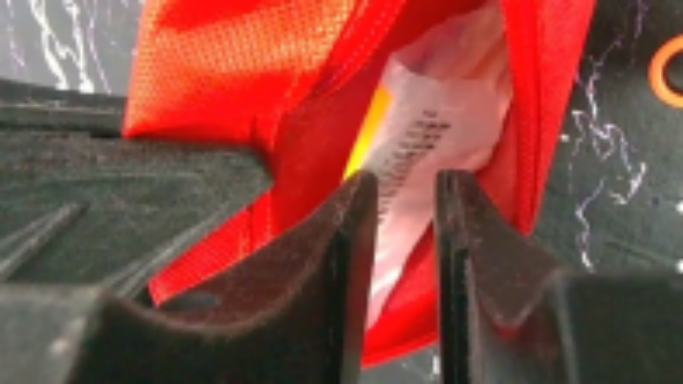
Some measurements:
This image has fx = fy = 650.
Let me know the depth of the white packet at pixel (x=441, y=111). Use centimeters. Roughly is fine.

14 cm

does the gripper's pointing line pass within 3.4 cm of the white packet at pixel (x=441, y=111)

yes

